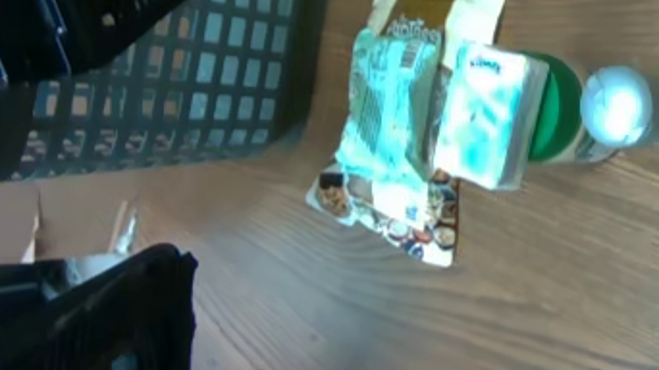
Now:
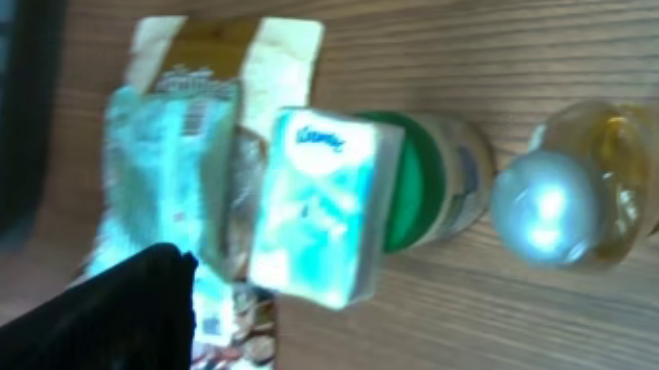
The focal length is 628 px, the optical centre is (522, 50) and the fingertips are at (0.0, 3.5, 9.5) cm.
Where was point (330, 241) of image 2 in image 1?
[488, 140]
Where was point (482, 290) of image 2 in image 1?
[615, 211]
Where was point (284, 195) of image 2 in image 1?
[460, 105]
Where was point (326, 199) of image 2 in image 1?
[488, 109]
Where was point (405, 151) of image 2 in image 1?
[549, 81]
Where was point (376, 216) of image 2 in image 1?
[523, 127]
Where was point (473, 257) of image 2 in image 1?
[609, 184]
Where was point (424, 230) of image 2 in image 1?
[563, 146]
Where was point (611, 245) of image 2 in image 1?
out of view
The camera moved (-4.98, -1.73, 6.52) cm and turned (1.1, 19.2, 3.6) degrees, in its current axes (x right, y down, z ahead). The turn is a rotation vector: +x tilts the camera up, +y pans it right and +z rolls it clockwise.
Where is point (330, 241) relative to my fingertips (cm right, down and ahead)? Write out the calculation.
In image 1: (488, 140)
Lens distortion: small
With the camera's turn undone = (488, 140) rotated by (-1.1, -19.2, -3.6) degrees = (271, 169)
Shift in y = 169 - 241 = -72 px
Pixels from centre = 169 - 50 = 119 px
Depth = (focal length * move down - pixels from centre * move ahead) / shift = (628 * (-1.73) - 119 * 6.52) / (-72) = (-1086.44 - 775.88) / (-72) = -1862.32 / (-72) = 25.9 cm
Right of the camera = (x - centre x) * depth / focal length = (330 - 522) * 25.9 / 628 = -7.9 cm
Down from the camera = (y - centre y) * depth / focal length = (241 - 50) * 25.9 / 628 = 7.9 cm
Offset = (right, down, depth) - fingertips = (-7.9, 7.9, 25.9) - (0.0, 3.5, 9.5) = (-7.9, 4.4, 16.4) cm
Would closing now pinch that exact spot? no
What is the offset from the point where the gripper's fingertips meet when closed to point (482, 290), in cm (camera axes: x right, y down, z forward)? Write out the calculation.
In image 1: (615, 211)
Lens distortion: small
With the camera's turn undone = (615, 211) rotated by (-1.1, -19.2, -3.6) degrees = (413, 225)
Shift in x = 413 - 482 = -69 px
Pixels from centre = 413 - 522 = -109 px
Depth = (focal length * move right - pixels from centre * move ahead) / shift = (628 * (-4.98) - (-109) * 6.52) / (-69) = (-3127.44 - (-710.68)) / (-69) = -2416.76 / (-69) = 35.0 cm
Right of the camera = (x - centre x) * depth / focal length = (482 - 522) * 35.0 / 628 = -2.2 cm
Down from the camera = (y - centre y) * depth / focal length = (290 - 50) * 35.0 / 628 = 13.4 cm
Offset = (right, down, depth) - fingertips = (-2.2, 13.4, 35.0) - (0.0, 3.5, 9.5) = (-2.2, 9.9, 25.5) cm
Would closing now pinch that exact spot? no
